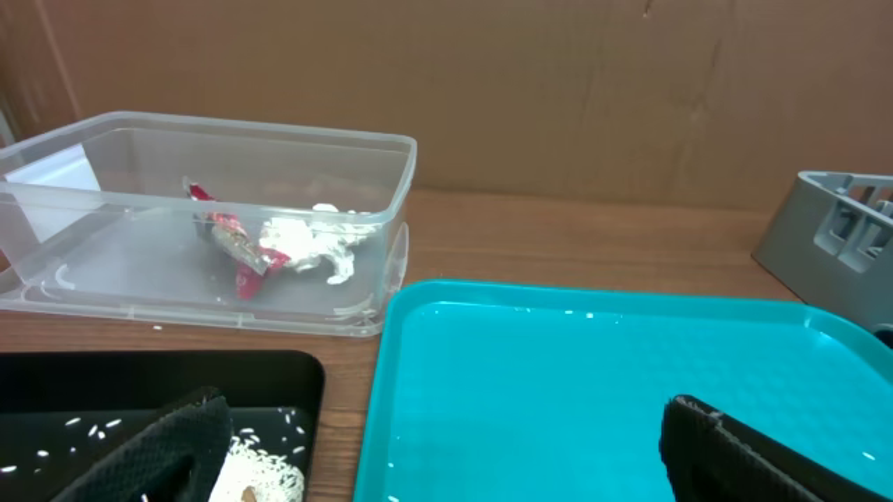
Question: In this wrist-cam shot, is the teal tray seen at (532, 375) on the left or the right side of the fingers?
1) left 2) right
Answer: 2

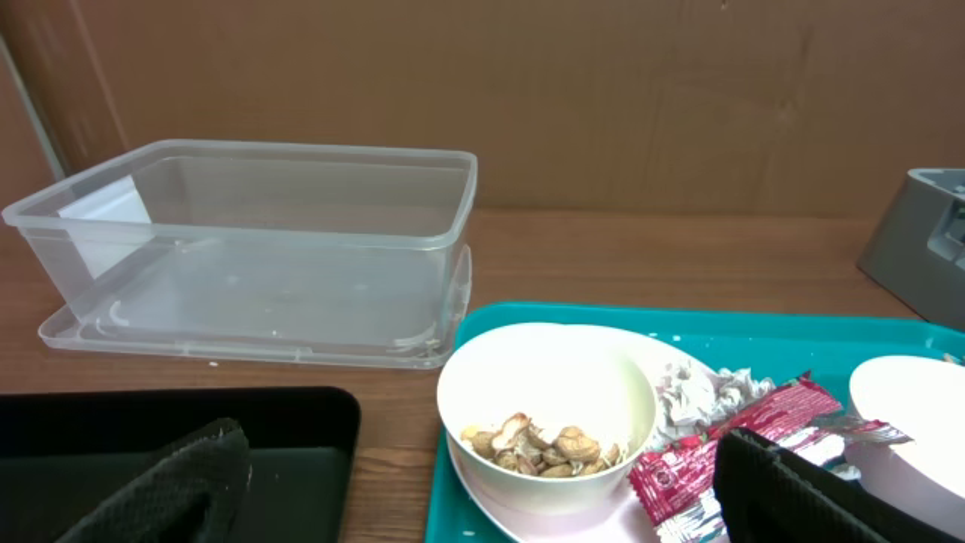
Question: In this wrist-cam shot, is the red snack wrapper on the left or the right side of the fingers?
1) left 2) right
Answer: 2

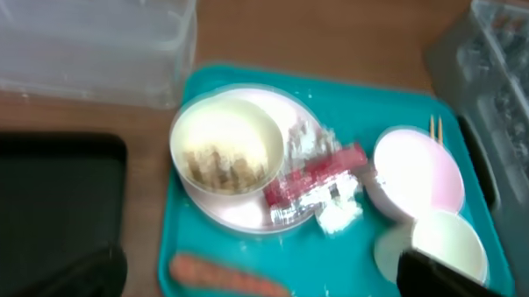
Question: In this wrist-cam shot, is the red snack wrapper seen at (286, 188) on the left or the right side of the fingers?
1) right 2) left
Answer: 1

